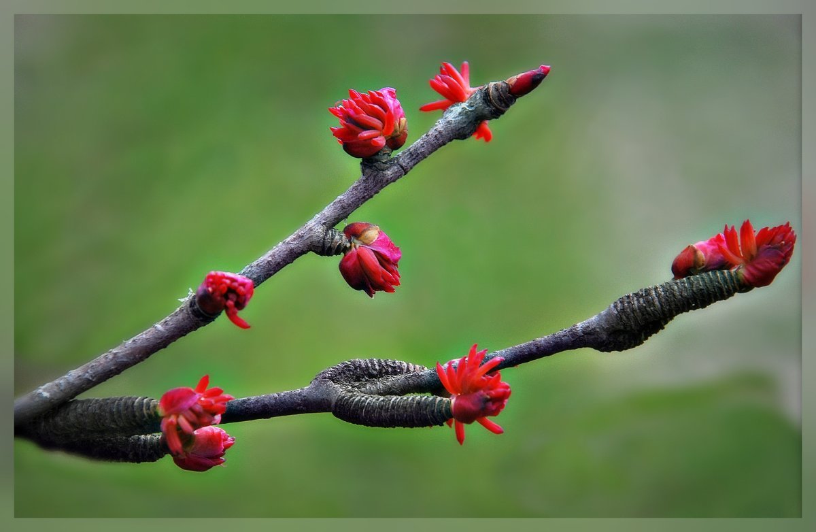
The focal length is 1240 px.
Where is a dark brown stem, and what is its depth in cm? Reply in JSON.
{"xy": [398, 379], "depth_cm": 15.1}
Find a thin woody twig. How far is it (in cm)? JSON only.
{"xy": [279, 253], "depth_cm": 15.2}
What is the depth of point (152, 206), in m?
0.201
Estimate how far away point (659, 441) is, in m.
0.198
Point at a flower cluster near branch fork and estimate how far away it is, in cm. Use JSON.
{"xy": [740, 254], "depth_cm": 14.5}
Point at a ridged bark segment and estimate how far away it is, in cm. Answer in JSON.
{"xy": [659, 307], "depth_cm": 14.1}
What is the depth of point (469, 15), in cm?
19.8
